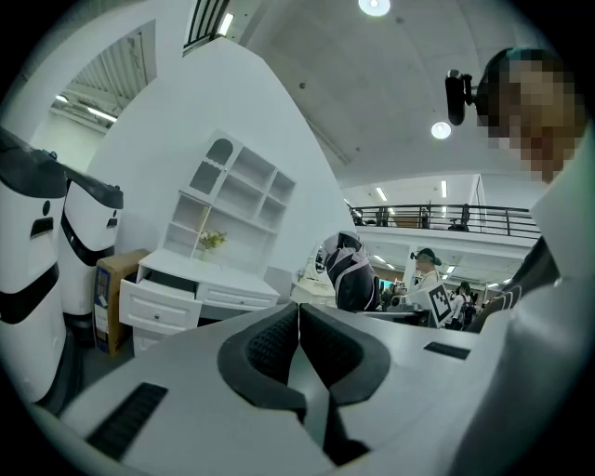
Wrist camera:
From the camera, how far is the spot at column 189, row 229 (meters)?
Approximately 1.03 m.
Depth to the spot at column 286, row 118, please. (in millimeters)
The depth is 1783 mm.
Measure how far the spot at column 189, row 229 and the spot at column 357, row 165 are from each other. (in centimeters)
Just about 667 cm.
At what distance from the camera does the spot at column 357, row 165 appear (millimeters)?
I'd say 5681 mm.
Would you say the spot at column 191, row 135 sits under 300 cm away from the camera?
Yes
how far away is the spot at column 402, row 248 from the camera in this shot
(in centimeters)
Roughly 475 cm.
